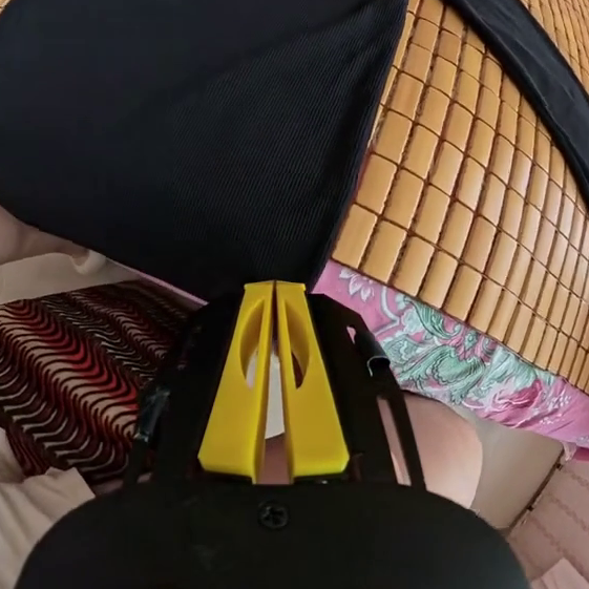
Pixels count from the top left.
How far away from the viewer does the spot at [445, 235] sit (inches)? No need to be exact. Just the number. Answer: 7
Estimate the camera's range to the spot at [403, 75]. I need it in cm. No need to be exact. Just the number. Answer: 18
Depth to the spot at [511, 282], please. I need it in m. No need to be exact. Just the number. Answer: 0.20
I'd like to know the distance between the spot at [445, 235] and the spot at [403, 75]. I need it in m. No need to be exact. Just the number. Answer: 0.12
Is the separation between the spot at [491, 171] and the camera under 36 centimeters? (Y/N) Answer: Y.
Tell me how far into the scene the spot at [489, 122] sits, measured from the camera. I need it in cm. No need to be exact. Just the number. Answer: 19
